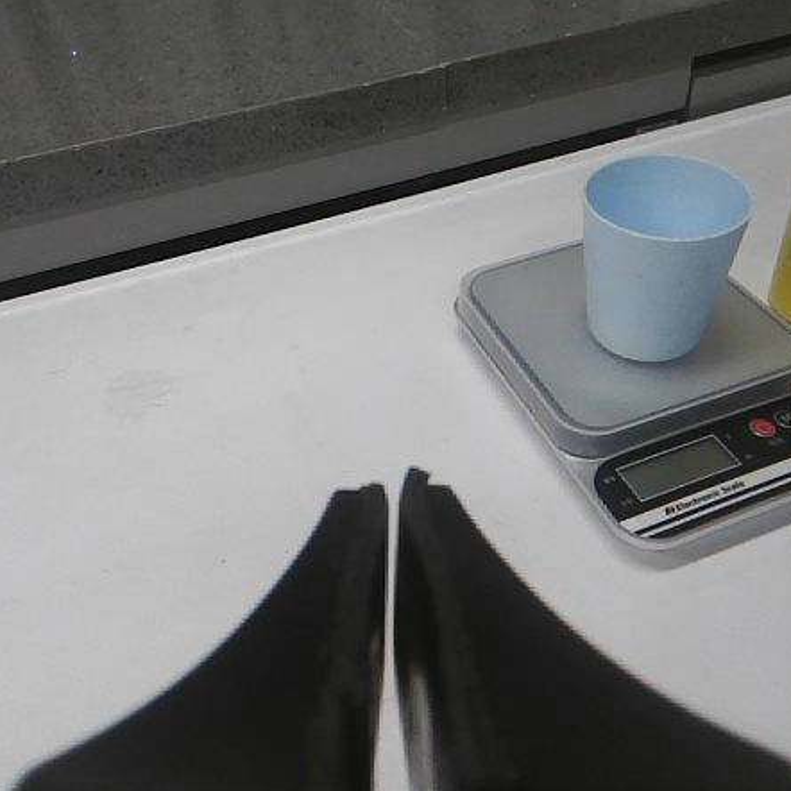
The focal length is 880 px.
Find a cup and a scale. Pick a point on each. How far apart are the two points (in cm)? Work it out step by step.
Cup: pixel (664, 215), depth ≈ 44.8 cm
Scale: pixel (700, 451), depth ≈ 42.0 cm
Difference in the image plane ≈ 11.7 cm
Depth difference = 44.8 − 42.0 = 2.8 cm
Distance = √(difference in the image plane² + depth difference²) = √(11.7² + 2.8²) = 12.0 cm
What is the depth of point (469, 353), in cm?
51.6
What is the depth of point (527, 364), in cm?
45.2
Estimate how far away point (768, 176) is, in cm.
63.7
